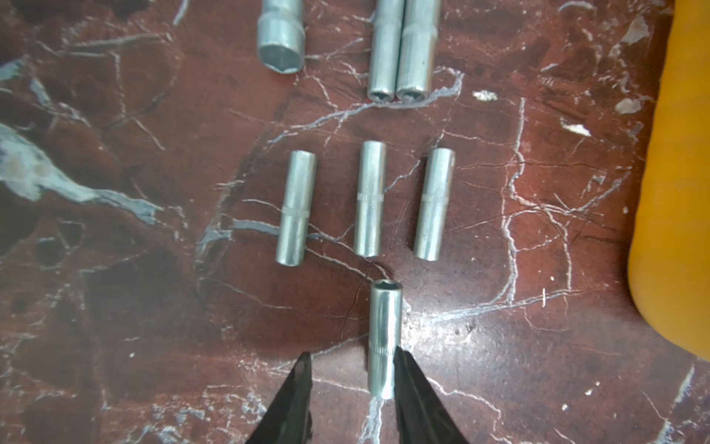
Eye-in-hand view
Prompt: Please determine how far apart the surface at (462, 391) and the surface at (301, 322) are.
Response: 91 mm

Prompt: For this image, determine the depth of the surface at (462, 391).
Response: 130 mm

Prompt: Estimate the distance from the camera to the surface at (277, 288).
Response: 117 mm

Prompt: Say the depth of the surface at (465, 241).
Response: 122 mm

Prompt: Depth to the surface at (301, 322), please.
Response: 119 mm

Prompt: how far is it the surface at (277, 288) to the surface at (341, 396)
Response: 61 mm

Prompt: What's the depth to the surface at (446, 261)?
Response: 122 mm

